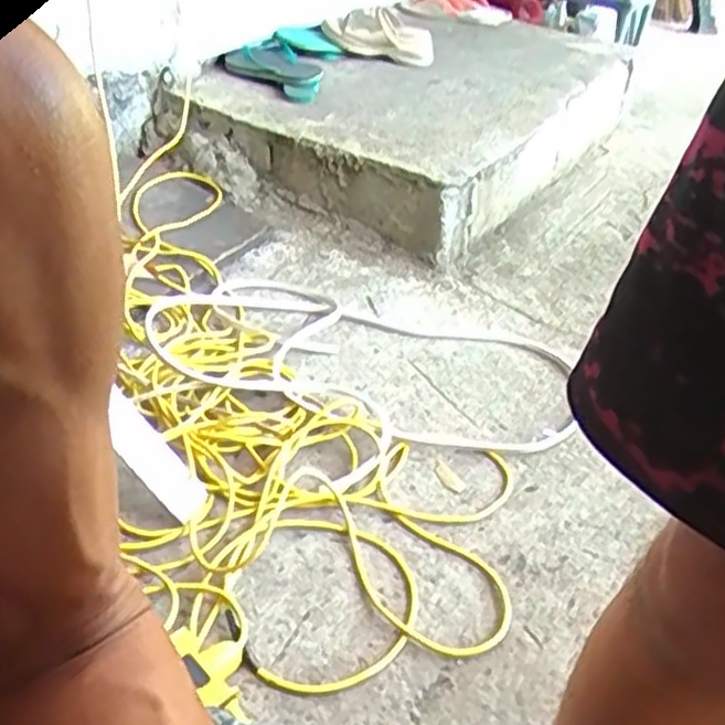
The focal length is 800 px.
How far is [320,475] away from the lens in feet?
3.242

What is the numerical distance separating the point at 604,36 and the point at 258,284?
1.554 meters

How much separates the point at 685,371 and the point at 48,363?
194 millimetres

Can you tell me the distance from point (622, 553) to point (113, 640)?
76.5 cm

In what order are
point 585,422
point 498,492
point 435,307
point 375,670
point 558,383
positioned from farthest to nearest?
point 435,307, point 558,383, point 498,492, point 375,670, point 585,422

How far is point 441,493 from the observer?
3.353 ft

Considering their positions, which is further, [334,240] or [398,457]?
[334,240]

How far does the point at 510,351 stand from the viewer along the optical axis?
4.189ft

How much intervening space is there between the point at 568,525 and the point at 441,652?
257 millimetres

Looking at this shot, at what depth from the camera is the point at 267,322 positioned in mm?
1262

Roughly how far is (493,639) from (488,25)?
1684mm

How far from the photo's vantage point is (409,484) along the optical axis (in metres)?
1.022

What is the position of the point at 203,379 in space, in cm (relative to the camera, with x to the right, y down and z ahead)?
(-21.1, 2.2, 106.3)

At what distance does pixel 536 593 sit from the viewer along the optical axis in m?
0.919

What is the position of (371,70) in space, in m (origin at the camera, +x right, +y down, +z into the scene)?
(0.020, -0.665, 1.819)

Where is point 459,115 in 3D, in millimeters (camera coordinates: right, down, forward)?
(196, -499, 1616)

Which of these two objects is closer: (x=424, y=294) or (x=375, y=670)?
(x=375, y=670)

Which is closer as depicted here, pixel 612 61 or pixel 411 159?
pixel 411 159

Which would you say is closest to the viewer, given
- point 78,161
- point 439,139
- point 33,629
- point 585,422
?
point 78,161

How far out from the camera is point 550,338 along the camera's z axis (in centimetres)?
131.9

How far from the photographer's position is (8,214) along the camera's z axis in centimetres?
22.1

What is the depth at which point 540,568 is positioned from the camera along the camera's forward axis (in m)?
0.944

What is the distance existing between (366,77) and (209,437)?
109.0 cm
